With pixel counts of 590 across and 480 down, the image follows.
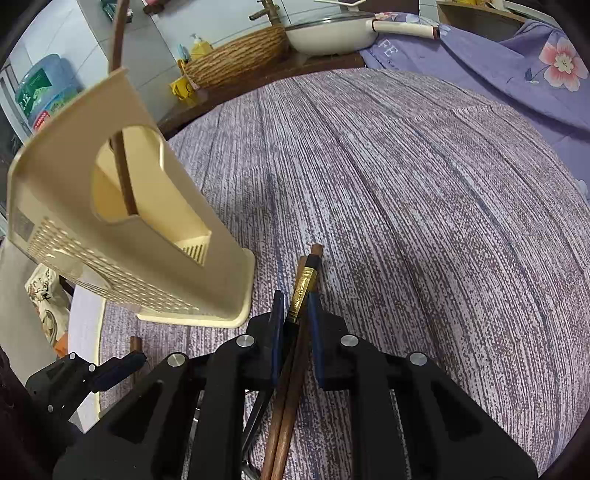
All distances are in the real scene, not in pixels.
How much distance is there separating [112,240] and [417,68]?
0.66 m

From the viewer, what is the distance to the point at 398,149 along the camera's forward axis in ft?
0.63

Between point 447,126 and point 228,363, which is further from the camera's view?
point 447,126

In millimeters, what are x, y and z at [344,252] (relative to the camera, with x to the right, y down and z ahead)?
(34, 10, 152)

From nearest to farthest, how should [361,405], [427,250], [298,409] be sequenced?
1. [361,405]
2. [298,409]
3. [427,250]

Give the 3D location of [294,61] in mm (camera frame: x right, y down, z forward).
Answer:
(0, -551, 550)

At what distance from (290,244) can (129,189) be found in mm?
116

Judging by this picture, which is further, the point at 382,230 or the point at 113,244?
the point at 382,230

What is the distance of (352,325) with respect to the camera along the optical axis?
0.12 metres

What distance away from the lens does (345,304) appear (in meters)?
0.13

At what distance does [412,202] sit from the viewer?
155 mm

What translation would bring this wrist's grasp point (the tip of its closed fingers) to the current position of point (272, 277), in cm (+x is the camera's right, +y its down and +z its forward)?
(-1.7, -0.9, 2.7)

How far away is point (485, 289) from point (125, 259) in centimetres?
19.0

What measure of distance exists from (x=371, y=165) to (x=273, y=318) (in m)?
0.16

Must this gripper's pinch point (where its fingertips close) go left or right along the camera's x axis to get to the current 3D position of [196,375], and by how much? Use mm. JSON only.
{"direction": "left", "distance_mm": 35}

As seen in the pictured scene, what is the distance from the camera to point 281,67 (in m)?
0.54

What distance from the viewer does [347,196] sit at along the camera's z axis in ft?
0.58

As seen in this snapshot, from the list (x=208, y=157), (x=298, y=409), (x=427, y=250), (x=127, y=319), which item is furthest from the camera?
(x=208, y=157)

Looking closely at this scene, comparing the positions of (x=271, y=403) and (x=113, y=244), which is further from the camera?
(x=271, y=403)

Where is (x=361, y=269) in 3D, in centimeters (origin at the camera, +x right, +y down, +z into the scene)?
(4.3, 2.0, 14.1)

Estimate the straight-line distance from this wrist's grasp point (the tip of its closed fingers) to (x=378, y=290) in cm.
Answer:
5.0

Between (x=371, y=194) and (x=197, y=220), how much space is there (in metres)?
0.13

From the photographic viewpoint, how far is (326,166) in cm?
20.6

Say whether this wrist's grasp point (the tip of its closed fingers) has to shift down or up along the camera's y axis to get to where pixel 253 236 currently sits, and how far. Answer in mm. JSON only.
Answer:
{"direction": "up", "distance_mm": 38}

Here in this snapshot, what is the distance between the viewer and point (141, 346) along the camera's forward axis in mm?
158

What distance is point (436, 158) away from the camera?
171 mm

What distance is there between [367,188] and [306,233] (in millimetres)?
63
